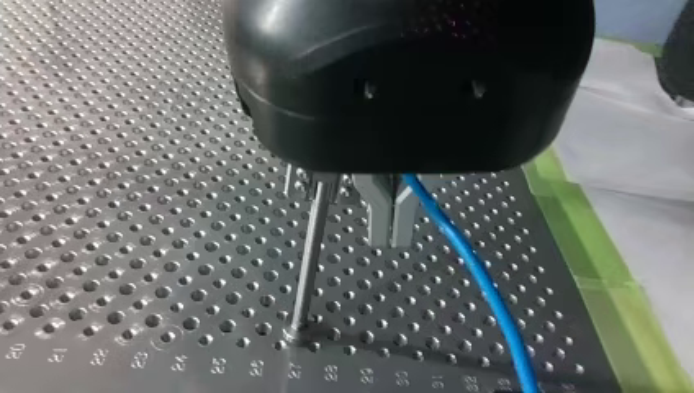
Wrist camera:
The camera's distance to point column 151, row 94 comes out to 45 cm.
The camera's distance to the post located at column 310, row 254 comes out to 24 cm.
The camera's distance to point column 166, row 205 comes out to 35 cm.
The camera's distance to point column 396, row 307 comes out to 31 cm.
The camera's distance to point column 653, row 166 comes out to 52 cm.
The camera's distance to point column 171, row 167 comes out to 38 cm.
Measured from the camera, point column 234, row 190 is 37 cm away.
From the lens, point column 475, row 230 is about 38 cm away.
